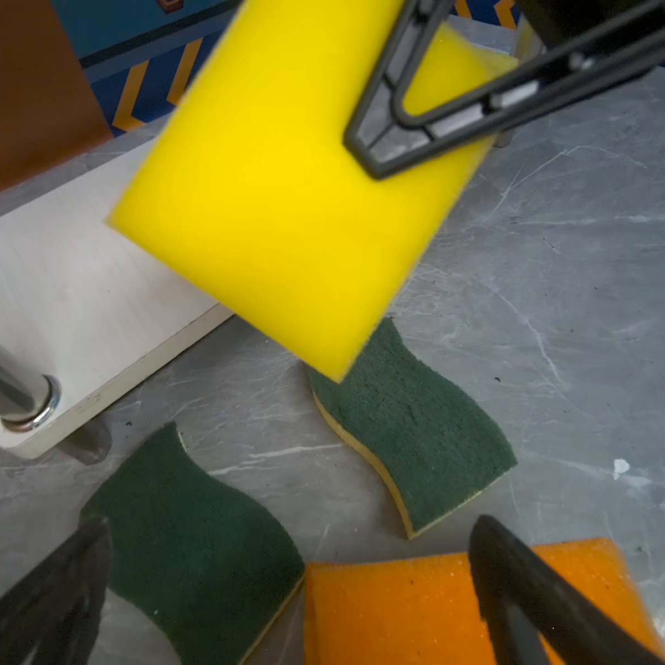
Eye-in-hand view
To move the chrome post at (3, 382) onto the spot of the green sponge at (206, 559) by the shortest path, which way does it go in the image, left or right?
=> Right
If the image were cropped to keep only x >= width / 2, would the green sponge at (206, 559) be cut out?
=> Yes
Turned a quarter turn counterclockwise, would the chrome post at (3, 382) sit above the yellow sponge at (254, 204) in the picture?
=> No
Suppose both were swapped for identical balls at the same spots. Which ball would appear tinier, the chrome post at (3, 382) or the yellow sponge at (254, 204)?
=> The chrome post
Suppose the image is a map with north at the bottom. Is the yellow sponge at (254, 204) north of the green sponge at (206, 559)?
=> No
